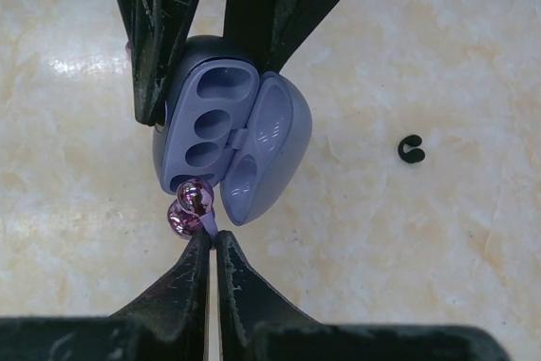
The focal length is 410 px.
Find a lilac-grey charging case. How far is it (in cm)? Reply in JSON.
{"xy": [233, 135], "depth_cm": 14.7}
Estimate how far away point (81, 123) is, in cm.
35.0
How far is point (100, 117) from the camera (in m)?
0.353
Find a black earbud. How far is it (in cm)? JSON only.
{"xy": [414, 156], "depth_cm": 38.0}
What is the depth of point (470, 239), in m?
0.388
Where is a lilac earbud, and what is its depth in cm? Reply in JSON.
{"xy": [185, 222], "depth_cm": 14.1}
